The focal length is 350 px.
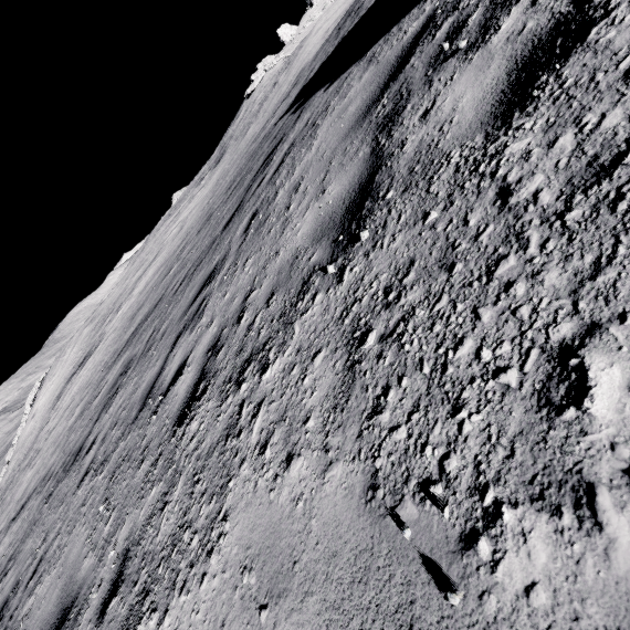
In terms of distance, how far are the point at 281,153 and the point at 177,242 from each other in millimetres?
13138

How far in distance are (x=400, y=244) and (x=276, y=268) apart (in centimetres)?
158

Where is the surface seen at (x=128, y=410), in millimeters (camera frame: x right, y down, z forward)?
(-2877, 1473, 5632)

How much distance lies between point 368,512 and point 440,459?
0.99 ft

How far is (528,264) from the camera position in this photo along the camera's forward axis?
3.45ft

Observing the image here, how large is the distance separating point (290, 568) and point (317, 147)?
3930mm

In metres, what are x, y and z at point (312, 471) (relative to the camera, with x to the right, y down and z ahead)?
(-0.01, 0.62, 1.42)

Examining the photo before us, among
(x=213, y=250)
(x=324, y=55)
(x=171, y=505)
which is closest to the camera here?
(x=171, y=505)

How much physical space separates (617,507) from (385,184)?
6.21 feet

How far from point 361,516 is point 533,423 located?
60 centimetres

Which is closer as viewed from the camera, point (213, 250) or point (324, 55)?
point (213, 250)

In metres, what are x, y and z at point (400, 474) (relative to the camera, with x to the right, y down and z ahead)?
(0.26, 0.49, 1.08)

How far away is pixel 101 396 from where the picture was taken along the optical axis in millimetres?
9443

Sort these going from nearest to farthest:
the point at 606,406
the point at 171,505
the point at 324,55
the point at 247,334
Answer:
1. the point at 606,406
2. the point at 171,505
3. the point at 247,334
4. the point at 324,55

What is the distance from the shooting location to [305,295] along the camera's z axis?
2294 millimetres

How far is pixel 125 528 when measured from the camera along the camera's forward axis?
117 inches

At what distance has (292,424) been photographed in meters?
1.70

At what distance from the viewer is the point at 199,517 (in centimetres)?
201

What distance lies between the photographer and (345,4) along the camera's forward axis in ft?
58.0

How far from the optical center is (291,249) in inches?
118

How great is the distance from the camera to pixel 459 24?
2.39m

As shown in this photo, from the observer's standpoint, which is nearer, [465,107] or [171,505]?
[465,107]

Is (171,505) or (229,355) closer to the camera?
(171,505)
